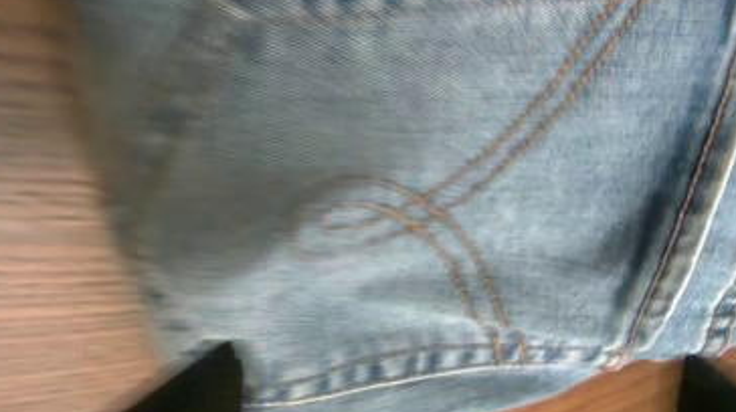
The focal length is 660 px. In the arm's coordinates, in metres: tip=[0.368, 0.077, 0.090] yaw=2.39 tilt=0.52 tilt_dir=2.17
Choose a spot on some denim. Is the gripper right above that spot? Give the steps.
Denim: at (427, 148)
Spot straight below the gripper: (291, 121)
Offset right in the picture ~ 0.033 m
Offset up in the picture ~ -0.015 m
Picture right, in the arm's axes = (cos(yaw), sin(yaw)) = (cos(2.39), sin(2.39)) = (-0.731, 0.683)
Picture up, in the arm's axes = (-sin(yaw), cos(yaw)) = (-0.683, -0.731)
Move = offset right * picture right + offset up * picture up = 0.033 * (-0.731, 0.683) + (-0.015) * (-0.683, -0.731) = (-0.014, 0.034) m
Goal = tip + move = (0.368, 0.077) + (-0.014, 0.034) = (0.354, 0.111) m
Length of the move = sqrt((-0.014)**2 + 0.034**2) = 0.037 m
Lined up (within 0.02 m)? 0.037 >= 0.02, so no
